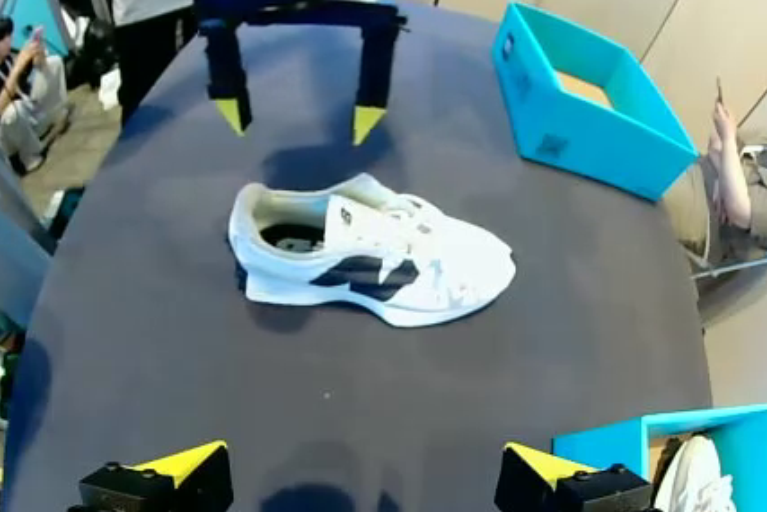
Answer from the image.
Could you tell me whether the shoe at 379,248 would fit into a gap 50 millimetres wide? Answer yes or no. no
Based on this photo, what's the distance between the shoe at 379,248 and the insole at 288,238? (in mm) 109 millimetres
